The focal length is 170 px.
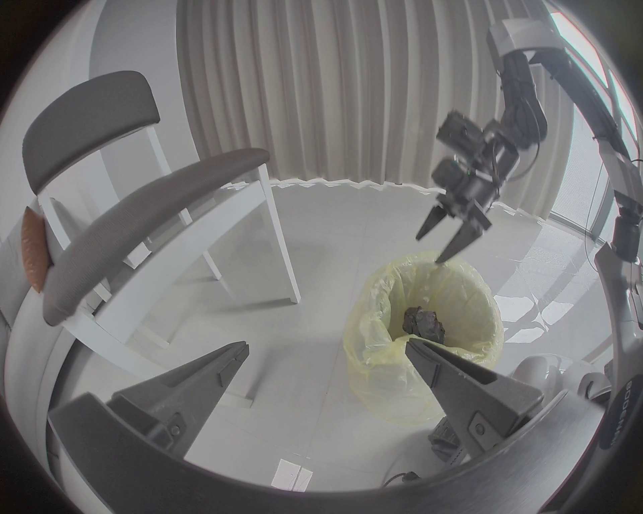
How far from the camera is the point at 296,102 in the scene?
96.1 centimetres

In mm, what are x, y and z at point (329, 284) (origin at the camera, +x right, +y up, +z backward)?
(31, -96, -598)

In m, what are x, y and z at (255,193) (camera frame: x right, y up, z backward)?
(-0.122, 0.120, -0.306)

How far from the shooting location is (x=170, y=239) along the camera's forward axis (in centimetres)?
16.6

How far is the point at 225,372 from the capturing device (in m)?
0.071

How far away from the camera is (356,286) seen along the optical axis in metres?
0.585

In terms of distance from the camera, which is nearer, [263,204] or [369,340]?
[369,340]

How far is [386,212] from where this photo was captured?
0.946 metres

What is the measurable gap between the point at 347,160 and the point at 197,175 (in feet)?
4.176

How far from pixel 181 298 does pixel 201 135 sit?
1613mm

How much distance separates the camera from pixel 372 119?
3.107 feet

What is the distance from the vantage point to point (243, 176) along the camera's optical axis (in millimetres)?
278

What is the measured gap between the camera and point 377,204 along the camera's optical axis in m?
1.035

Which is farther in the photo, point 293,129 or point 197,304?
point 293,129

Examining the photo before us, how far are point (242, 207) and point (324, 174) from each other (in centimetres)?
119.8

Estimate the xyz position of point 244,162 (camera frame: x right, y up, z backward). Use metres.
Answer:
(-0.121, 0.152, -0.244)

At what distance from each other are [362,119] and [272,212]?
1086 mm

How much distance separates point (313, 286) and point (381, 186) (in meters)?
1.052

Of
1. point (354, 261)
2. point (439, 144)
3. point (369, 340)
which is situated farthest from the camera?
point (439, 144)

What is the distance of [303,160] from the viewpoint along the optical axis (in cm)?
126.0

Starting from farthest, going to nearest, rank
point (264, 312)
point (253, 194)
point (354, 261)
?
point (354, 261)
point (264, 312)
point (253, 194)

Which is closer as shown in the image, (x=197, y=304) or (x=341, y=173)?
(x=197, y=304)

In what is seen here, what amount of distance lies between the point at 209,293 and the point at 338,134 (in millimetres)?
1277
